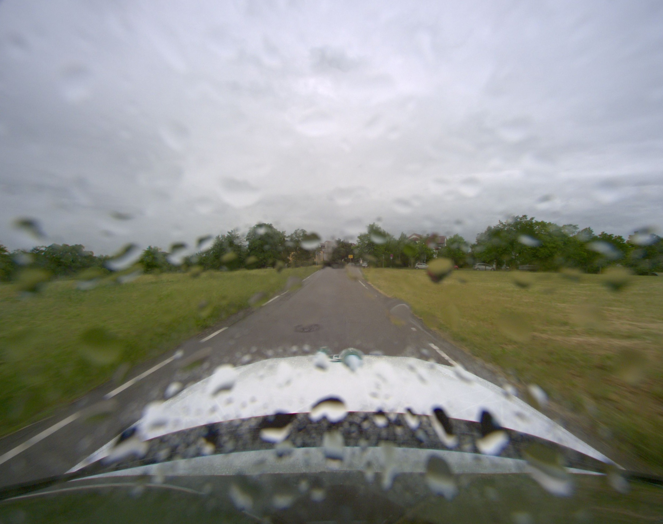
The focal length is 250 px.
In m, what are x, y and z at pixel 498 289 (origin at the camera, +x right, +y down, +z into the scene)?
(8.19, 1.43, 12.53)

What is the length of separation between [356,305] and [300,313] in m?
2.18

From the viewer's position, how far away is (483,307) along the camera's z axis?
7350 millimetres

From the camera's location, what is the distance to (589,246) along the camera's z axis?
45.5 metres

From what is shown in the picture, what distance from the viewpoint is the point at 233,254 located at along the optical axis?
166 feet

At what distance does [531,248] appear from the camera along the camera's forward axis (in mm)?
45748

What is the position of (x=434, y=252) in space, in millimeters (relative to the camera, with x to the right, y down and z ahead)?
(26079, -2071, 65470)

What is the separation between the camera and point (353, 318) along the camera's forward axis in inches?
262

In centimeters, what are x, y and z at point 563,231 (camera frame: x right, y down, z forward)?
(3981, -507, 4342)

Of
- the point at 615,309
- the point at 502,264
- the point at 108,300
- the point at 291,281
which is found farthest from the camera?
the point at 502,264

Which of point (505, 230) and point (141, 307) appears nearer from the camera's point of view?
point (141, 307)

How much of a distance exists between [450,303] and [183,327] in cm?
778

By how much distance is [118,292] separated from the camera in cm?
1202

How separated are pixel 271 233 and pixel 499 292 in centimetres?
4841

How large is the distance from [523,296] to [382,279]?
10220 mm

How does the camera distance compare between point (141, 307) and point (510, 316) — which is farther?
point (141, 307)

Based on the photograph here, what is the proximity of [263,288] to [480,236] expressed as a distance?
66.7m

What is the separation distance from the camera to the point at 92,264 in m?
48.7

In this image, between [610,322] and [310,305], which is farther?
[310,305]

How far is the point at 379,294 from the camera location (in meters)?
11.9

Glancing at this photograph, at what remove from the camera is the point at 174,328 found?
5.59 metres

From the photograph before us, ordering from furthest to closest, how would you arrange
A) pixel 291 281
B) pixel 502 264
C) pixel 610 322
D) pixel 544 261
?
pixel 502 264, pixel 544 261, pixel 291 281, pixel 610 322

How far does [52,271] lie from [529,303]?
6671cm
